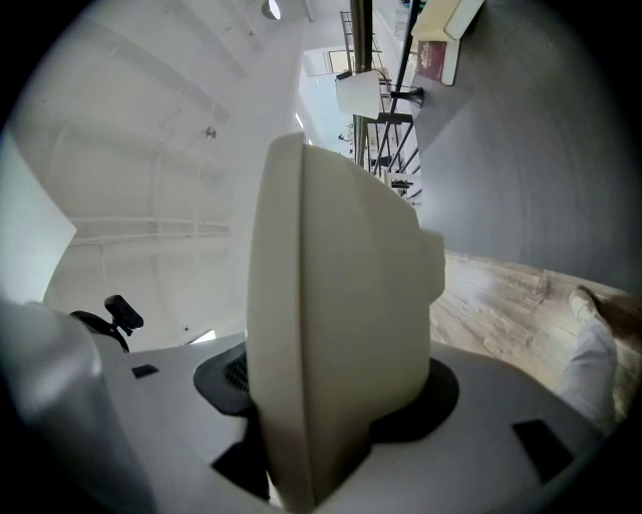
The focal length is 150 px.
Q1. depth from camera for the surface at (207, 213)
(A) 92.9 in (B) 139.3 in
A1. (A)

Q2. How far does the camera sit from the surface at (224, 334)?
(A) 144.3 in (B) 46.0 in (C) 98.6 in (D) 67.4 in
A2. (C)

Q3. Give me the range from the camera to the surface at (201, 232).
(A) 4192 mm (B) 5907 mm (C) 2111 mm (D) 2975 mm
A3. (C)

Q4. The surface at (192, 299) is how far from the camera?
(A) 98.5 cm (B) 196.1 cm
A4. (B)

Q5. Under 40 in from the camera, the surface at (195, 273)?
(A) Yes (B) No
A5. (B)

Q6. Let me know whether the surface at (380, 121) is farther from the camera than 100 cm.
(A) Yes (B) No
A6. (A)

